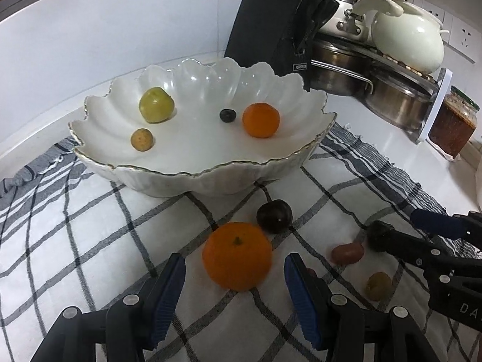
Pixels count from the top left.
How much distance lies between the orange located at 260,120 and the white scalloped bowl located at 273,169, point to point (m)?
Close to 0.108 m.

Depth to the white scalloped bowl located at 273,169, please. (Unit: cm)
Somewhere near 15.2 cm.

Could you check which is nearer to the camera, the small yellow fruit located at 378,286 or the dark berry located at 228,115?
the small yellow fruit

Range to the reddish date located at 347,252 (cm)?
I'd say 15.4 cm.

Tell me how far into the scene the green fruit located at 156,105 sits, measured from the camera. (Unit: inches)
9.9 in or so.

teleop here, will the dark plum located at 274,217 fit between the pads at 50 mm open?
Yep

